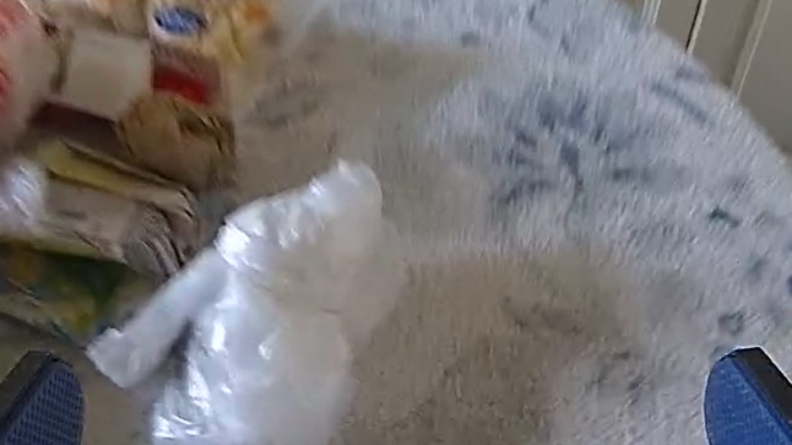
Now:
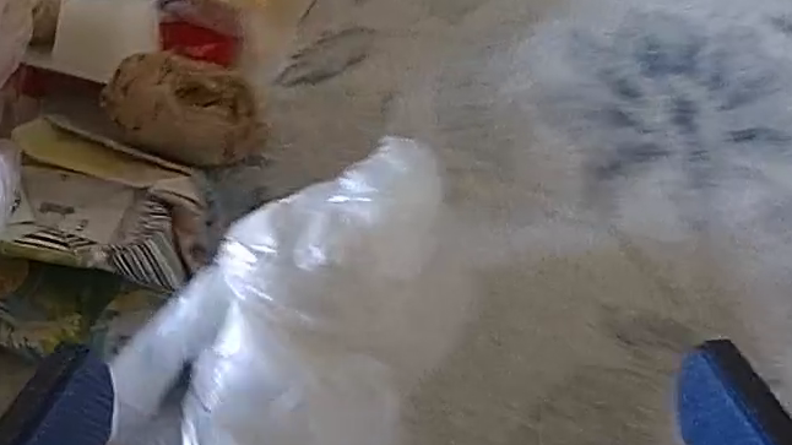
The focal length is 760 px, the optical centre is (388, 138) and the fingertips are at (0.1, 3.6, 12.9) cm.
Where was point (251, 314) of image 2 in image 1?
[244, 278]
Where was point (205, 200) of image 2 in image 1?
[192, 211]
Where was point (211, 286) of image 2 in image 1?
[210, 262]
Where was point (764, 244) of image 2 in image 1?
[633, 255]
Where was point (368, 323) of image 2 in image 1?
[330, 289]
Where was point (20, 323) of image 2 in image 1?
[43, 304]
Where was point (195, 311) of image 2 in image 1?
[199, 279]
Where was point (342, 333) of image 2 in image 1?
[311, 295]
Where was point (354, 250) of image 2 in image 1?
[321, 234]
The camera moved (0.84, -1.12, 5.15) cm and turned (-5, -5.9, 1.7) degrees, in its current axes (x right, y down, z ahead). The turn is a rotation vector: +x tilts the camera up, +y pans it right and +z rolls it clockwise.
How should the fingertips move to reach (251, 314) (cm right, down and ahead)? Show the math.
Match in image 1: (244, 278)
Lens distortion: small
With the camera's turn undone = (244, 278) rotated by (5, 5.9, -1.7) degrees = (328, 212)
Shift in y = 212 - 314 = -102 px
Pixels from centre = 212 - 138 = 74 px
Depth = (focal length * move down - pixels from centre * move ahead) / shift = (760 * (-1.12) - 74 * 5.15) / (-102) = (-851.2 - 381.1) / (-102) = -1232.3 / (-102) = 12.1 cm
Right of the camera = (x - centre x) * depth / focal length = (251 - 388) * 12.1 / 760 = -2.2 cm
Down from the camera = (y - centre y) * depth / focal length = (314 - 138) * 12.1 / 760 = 2.8 cm
Offset = (right, down, depth) - fingertips = (-2.2, 2.8, 12.1) - (0.1, 3.6, 12.9) = (-2.3, -0.8, -0.8) cm
Is that point where the fingertips would close? maybe
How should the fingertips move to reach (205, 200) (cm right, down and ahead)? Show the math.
Match in image 1: (192, 211)
Lens distortion: small
With the camera's turn undone = (192, 211) rotated by (5, 5.9, -1.7) degrees = (276, 148)
Shift in x = 276 - 205 = 71 px
Pixels from centre = 276 - 388 = -112 px
Depth = (focal length * move right - pixels from centre * move ahead) / shift = (760 * 0.84 - (-112) * 5.15) / 71 = (638.4 - (-576.8)) / 71 = 1215.2 / 71 = 17.1 cm
Right of the camera = (x - centre x) * depth / focal length = (205 - 388) * 17.1 / 760 = -4.1 cm
Down from the camera = (y - centre y) * depth / focal length = (200 - 138) * 17.1 / 760 = 1.4 cm
Offset = (right, down, depth) - fingertips = (-4.1, 1.4, 17.1) - (0.1, 3.6, 12.9) = (-4.2, -2.2, 4.2) cm
Is that point where the fingertips would close? no
